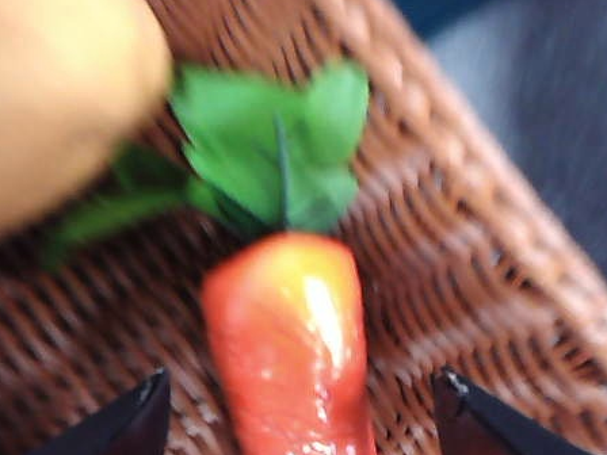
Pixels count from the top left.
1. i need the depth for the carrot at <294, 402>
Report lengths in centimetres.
About 11.2cm from the camera.
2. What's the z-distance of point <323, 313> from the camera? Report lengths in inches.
Approximately 5.3in.
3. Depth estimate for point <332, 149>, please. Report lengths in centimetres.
Close to 15.0cm.
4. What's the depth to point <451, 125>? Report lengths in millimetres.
About 140mm from the camera.
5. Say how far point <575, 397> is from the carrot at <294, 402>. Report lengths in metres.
Somewhere around 0.071m.
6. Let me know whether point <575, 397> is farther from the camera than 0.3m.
No
